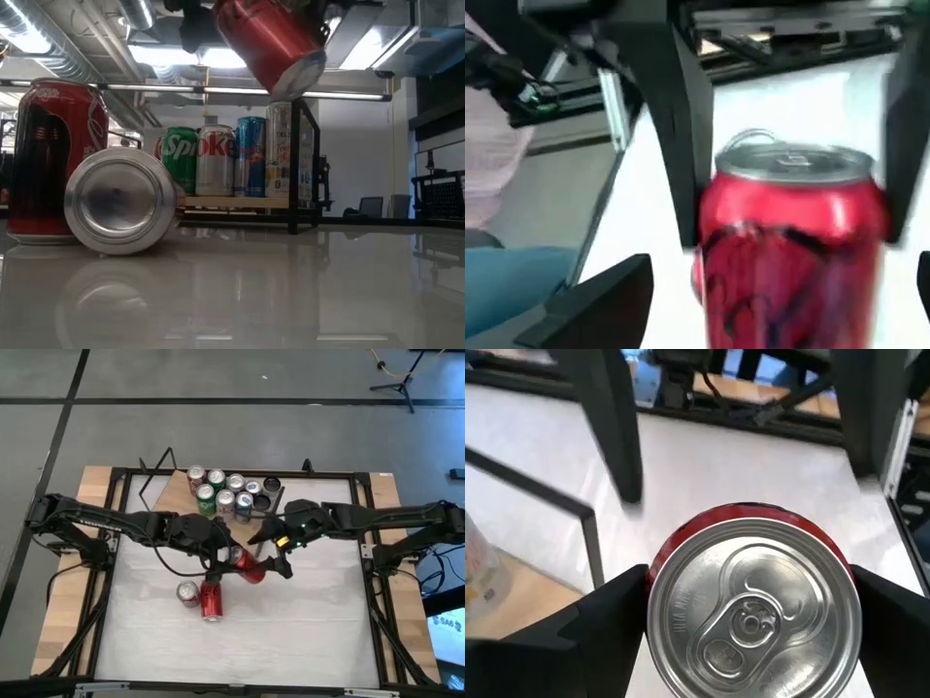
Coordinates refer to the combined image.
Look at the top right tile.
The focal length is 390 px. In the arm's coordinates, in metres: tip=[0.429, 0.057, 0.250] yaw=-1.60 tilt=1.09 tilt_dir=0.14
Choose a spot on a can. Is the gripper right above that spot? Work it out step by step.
Can: at (789, 272)
Where the gripper would land: (793, 295)
Error right in the image ≈ 0.001 m
Error up in the image ≈ 0.005 m
Image right, in the arm's axes = (cos(yaw), sin(yaw)) = (cos(-1.60), sin(-1.60)) = (-0.029, -1.000)
Image up, in the arm's axes = (-sin(yaw), cos(yaw)) = (1.000, -0.029)
Move = error right × image right + error up × image up = 0.001 × (-0.029, -1.000) + 0.005 × (1.000, -0.029) = (0.005, -0.001) m
Goal = tip + move = (0.429, 0.057) + (0.005, -0.001) = (0.434, 0.056) m
Length of the move = √(0.005² + (-0.001)²) = 0.005 m
Lined up (within 0.02 m)? 0.005 < 0.02, so yes
